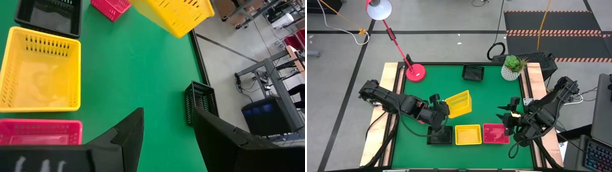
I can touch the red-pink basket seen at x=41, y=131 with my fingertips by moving 8.2 inches left, 4.5 inches down and 5.0 inches forward.
